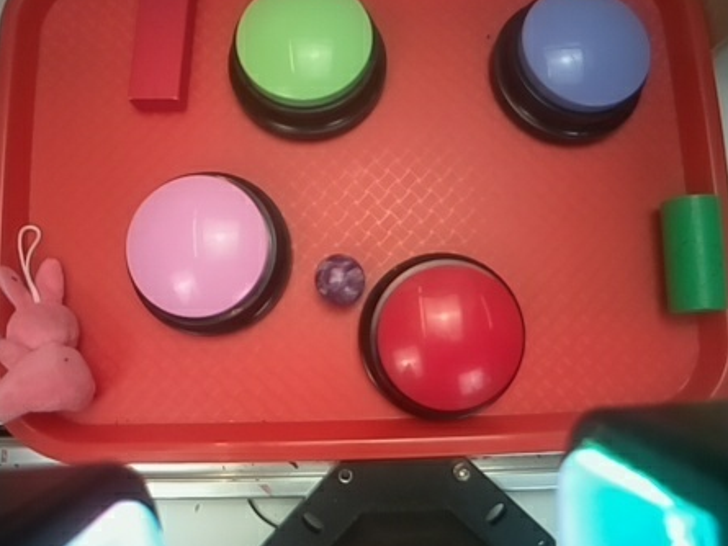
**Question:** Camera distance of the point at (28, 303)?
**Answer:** It's 0.271 meters away.

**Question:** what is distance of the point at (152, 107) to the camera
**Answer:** Roughly 0.299 meters.

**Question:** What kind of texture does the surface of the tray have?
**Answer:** The tray has a raised, woven-looking crosshatch texture.

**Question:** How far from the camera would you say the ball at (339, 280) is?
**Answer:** I'd say 0.269 meters.

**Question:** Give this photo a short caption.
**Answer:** Colourful buttons and toys on a red tray

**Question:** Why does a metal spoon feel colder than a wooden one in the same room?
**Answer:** Metal conducts heat away from your hand faster than wood does.

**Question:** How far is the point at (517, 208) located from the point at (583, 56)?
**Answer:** ~0.083 meters

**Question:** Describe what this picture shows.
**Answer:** A red tray seen from above holds four round domed buttons in green, blue, pink and red, along with a red block, a green cylinder, a small purple marbled ball and a pink plush rabbit, with parts of a gripper at the bottom edge.

